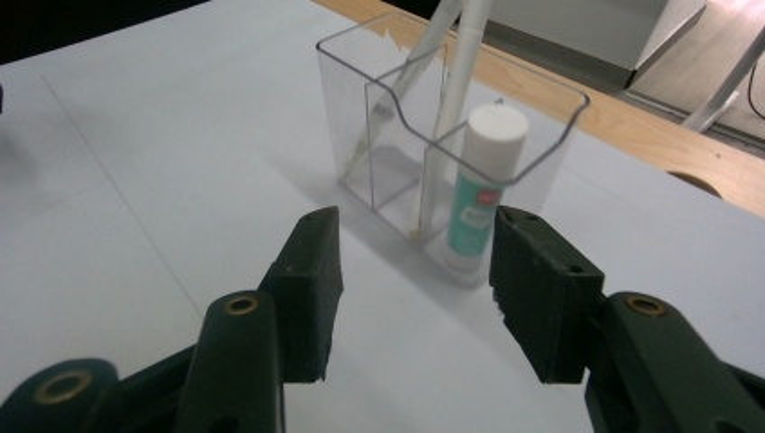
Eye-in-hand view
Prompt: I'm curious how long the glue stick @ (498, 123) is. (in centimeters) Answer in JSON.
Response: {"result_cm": 9.3}

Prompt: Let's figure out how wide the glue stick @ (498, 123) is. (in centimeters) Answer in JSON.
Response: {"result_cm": 2.1}

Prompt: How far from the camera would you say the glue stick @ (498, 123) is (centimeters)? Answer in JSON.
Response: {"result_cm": 18.8}

